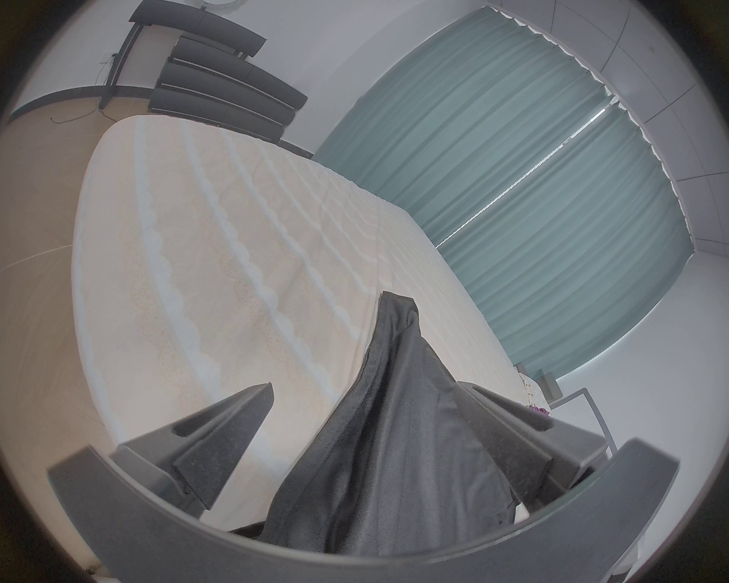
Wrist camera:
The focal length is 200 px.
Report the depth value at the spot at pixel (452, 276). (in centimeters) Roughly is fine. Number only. 104
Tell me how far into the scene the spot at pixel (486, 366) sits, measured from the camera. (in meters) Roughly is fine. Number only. 0.58
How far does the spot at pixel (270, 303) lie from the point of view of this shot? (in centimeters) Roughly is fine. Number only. 17
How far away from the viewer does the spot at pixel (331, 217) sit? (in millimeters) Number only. 369
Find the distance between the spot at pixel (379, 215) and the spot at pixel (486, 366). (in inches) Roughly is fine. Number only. 25
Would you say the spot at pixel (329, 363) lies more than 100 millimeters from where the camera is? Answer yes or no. yes
